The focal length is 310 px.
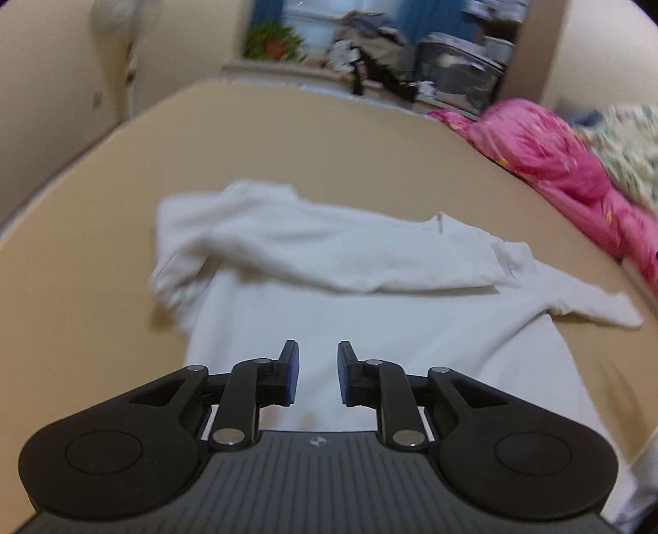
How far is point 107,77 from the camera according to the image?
1.355 metres

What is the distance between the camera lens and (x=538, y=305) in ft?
1.253

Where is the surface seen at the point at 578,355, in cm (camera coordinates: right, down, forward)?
(39.1, 12.1, 34.0)

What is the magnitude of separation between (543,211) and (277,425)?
100.8 cm

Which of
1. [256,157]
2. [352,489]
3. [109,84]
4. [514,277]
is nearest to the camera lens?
[352,489]

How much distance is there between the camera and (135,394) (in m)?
0.072

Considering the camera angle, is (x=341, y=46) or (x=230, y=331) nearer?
(x=230, y=331)

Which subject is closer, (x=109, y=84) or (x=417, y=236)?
(x=417, y=236)

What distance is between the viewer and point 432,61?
188.4 centimetres

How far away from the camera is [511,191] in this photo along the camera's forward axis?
2.762 ft

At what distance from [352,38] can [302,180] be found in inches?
79.85

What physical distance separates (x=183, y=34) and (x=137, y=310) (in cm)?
212.5

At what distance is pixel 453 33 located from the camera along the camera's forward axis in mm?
1996

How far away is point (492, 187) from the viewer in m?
0.802

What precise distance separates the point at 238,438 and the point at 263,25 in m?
2.851

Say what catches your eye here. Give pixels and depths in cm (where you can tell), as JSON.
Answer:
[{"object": "plant", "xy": [272, 41], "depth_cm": 182.0}, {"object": "pink quilt", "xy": [555, 156], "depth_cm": 88.7}, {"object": "floral cloth", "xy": [633, 148]}]

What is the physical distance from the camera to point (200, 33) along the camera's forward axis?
143.0 cm

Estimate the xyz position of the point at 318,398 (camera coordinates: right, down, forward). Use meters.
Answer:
(-0.005, 0.103, 0.246)
